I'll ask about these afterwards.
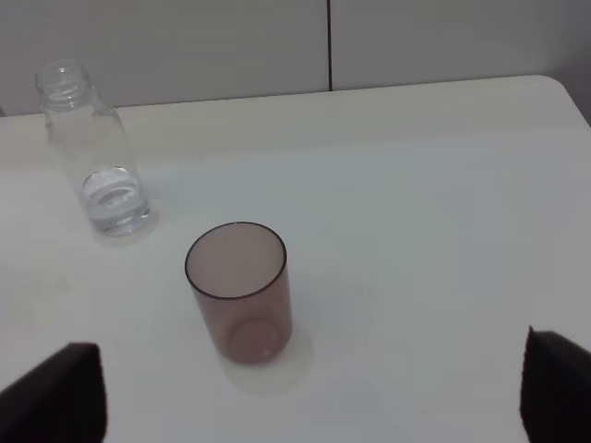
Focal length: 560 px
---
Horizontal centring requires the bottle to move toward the right.
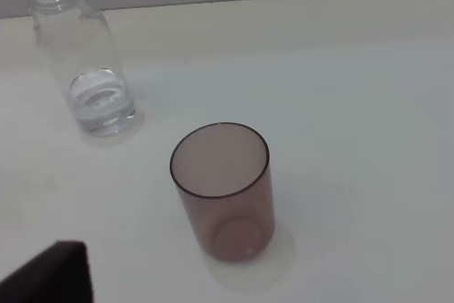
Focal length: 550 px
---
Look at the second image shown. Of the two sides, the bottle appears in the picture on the left.
